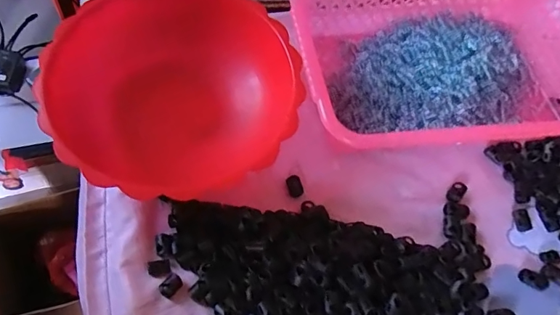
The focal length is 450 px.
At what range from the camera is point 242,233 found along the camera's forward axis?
400 millimetres

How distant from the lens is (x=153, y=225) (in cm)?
40.9

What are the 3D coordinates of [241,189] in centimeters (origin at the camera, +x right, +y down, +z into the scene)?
(-4.2, 3.1, 45.7)

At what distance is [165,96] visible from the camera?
19.88 inches

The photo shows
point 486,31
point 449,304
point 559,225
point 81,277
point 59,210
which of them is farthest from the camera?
point 59,210

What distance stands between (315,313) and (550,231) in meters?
0.24

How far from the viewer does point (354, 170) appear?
48.4 centimetres

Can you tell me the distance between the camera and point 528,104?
551mm

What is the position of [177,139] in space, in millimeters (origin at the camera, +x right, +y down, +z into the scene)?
(-121, -21, 510)

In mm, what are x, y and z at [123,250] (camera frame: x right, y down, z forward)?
(-144, 86, 394)

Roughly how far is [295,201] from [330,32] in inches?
8.89

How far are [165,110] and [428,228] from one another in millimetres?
296

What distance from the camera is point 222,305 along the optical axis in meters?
0.39

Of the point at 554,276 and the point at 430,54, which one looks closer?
the point at 554,276

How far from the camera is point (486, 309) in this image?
437 millimetres

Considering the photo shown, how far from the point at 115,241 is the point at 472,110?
374mm

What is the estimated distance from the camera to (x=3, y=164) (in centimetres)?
75.7

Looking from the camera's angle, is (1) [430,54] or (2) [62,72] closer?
(2) [62,72]

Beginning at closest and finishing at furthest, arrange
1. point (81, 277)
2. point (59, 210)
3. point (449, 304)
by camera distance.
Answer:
point (81, 277) → point (449, 304) → point (59, 210)

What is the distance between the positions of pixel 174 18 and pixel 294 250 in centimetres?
27.1

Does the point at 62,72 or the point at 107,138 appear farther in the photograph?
the point at 107,138

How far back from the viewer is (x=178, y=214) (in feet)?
1.36
